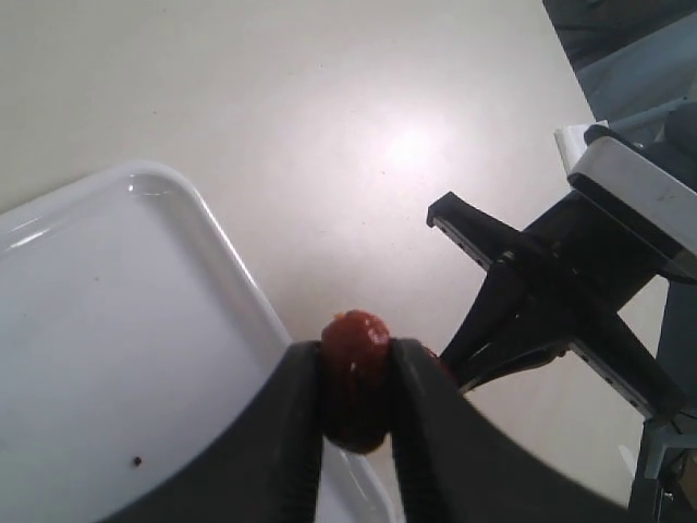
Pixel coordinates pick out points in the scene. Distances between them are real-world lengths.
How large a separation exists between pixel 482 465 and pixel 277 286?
10.02 inches

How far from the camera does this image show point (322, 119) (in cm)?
38.7

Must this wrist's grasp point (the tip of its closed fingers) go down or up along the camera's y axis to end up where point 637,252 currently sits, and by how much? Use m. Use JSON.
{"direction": "up", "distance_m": 0.025}

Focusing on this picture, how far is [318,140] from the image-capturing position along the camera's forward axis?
1.242ft

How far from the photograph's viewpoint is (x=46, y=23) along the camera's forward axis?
261 mm

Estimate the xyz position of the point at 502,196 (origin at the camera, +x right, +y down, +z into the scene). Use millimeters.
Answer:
(160, -41, 552)

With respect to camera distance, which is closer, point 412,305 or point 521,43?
point 412,305

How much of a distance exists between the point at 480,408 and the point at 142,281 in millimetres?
288

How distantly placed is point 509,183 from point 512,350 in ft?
1.24

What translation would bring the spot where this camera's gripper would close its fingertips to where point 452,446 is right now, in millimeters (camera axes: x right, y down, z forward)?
(13, -3, -45)

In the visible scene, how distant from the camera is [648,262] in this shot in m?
0.23

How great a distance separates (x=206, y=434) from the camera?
259 millimetres

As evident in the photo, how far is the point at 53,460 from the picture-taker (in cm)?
21.3

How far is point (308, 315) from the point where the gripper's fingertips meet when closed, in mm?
211

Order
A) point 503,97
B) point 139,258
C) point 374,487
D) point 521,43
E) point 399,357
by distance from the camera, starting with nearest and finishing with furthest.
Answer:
point 399,357 → point 139,258 → point 374,487 → point 503,97 → point 521,43

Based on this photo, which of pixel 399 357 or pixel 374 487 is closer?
pixel 399 357

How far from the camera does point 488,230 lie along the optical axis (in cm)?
25.7

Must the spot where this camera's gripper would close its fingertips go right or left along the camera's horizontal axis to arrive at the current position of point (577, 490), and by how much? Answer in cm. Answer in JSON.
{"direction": "right", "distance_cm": 2.5}

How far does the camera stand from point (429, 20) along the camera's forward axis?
1.789 ft

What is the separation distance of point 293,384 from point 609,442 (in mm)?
590

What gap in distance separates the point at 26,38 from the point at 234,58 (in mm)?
121

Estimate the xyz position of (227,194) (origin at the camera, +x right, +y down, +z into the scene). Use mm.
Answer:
(-69, -25, 310)

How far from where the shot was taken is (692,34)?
5.716ft

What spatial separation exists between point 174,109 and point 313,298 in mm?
137

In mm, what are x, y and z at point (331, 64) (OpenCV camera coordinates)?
(-12, -132, 411)

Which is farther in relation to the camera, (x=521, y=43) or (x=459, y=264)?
(x=521, y=43)

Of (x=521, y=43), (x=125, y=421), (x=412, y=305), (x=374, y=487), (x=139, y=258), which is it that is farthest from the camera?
(x=521, y=43)
